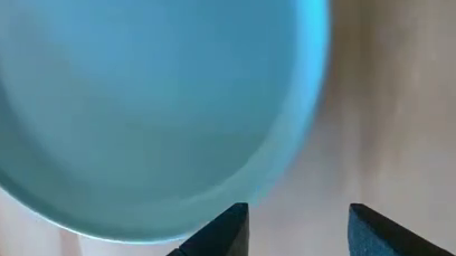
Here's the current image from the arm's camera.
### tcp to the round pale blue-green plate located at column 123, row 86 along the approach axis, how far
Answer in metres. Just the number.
0.071

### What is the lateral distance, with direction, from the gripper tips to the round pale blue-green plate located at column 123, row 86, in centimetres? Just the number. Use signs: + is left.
7.8

